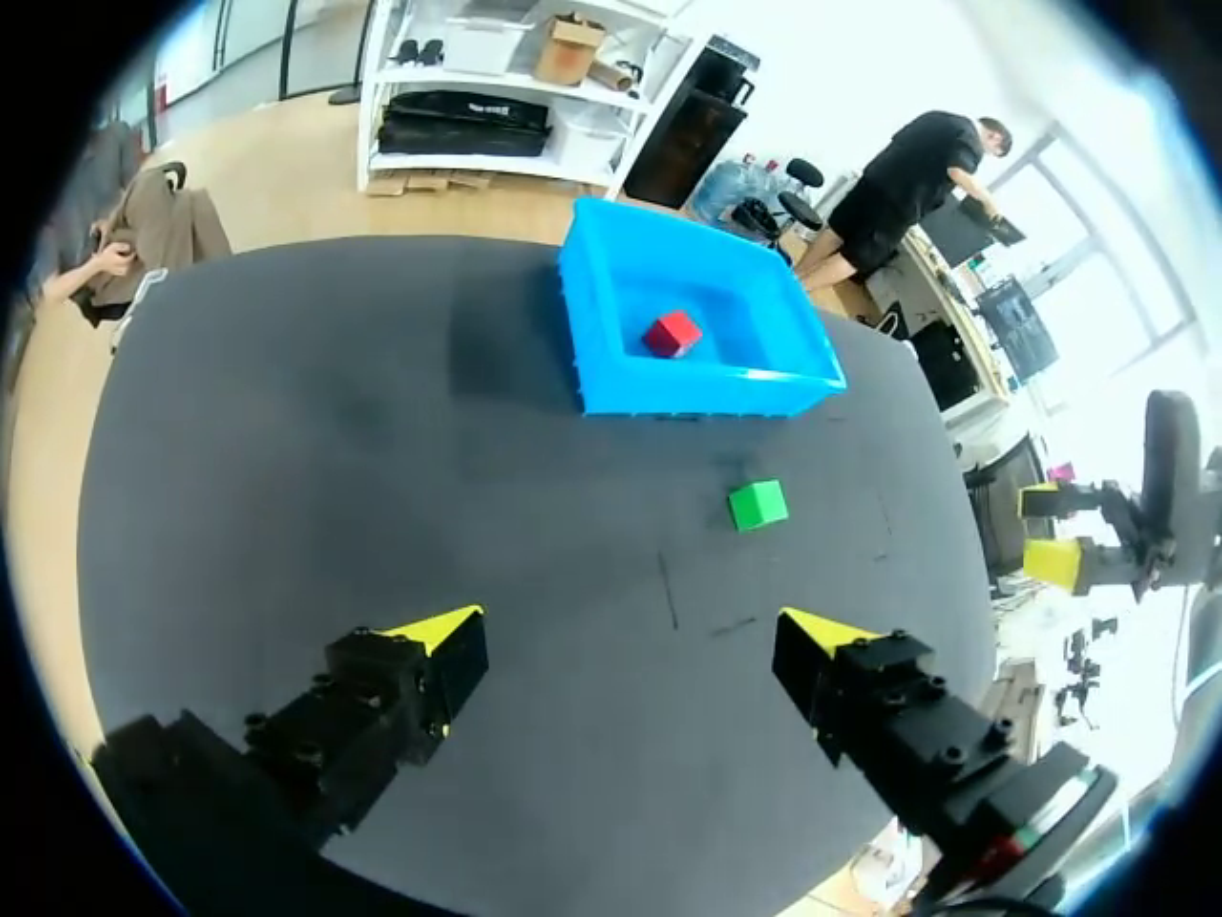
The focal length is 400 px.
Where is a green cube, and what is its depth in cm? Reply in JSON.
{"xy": [757, 505], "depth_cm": 27.6}
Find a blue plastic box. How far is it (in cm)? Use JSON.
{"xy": [634, 266], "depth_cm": 33.3}
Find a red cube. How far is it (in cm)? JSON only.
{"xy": [673, 335], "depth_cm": 29.3}
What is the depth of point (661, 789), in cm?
19.8
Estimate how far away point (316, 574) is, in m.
0.166
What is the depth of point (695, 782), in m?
0.208
